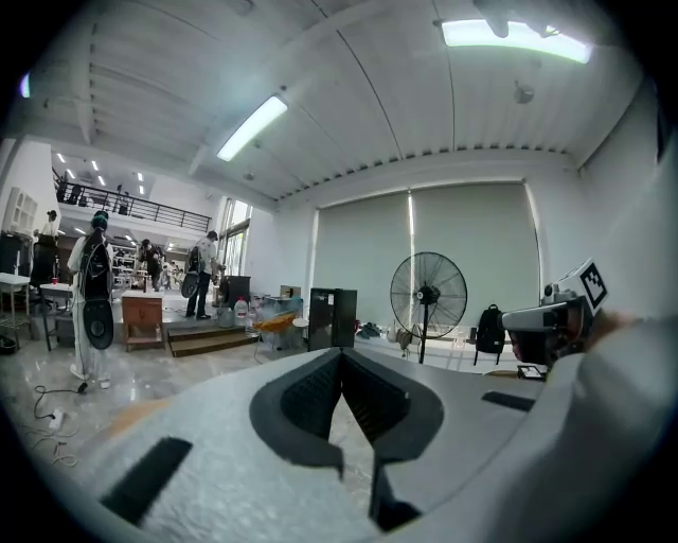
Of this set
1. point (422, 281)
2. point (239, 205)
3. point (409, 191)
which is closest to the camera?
point (422, 281)

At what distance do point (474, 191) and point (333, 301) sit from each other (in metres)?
2.47

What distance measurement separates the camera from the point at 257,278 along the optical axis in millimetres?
3732

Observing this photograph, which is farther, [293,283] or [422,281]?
[293,283]

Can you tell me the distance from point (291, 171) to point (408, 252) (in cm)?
232.0

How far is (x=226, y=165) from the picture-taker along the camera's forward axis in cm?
208.4

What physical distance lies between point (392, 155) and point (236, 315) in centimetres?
375.7

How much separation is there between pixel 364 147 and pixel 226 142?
1.73 metres

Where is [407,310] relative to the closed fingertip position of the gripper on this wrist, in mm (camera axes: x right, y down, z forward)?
(710, 365, 1456)

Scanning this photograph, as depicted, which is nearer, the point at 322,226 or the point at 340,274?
the point at 340,274

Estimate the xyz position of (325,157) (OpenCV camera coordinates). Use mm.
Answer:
(-188, -1676, 2087)

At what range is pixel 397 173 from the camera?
2.07 m

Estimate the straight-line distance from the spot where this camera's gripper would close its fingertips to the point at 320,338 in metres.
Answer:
1.72

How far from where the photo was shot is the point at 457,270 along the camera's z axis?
1.18m

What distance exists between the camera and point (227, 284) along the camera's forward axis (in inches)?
120.32

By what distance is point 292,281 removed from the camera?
3.07 m

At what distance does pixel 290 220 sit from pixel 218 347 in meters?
2.74

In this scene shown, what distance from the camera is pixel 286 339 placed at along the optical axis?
96.34 inches

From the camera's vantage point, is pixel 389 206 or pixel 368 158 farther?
pixel 389 206

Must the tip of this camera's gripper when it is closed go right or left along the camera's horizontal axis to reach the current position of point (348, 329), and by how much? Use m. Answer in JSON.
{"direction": "right", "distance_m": 0.101}

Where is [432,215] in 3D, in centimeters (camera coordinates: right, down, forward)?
(136.4, -78.7, 205.4)

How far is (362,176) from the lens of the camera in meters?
2.35

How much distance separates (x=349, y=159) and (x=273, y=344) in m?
3.09

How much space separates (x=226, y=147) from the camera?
1348mm

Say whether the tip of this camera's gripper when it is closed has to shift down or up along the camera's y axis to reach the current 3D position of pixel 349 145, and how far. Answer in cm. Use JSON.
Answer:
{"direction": "up", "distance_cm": 172.8}

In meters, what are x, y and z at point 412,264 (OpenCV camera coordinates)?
(0.743, -0.056, 1.517)

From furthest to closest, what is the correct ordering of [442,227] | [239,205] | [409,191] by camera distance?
[239,205]
[409,191]
[442,227]
